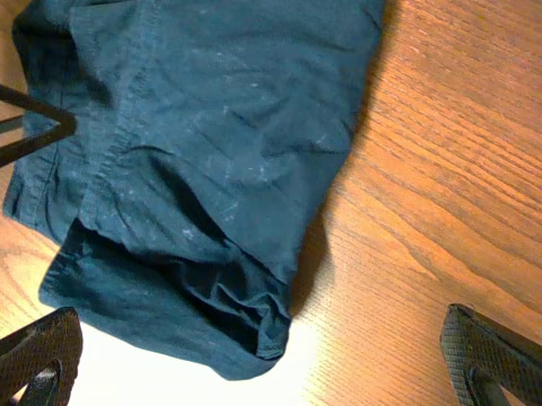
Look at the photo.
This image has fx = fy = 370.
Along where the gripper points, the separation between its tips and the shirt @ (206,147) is 218 millimetres.
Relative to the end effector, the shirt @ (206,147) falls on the left.
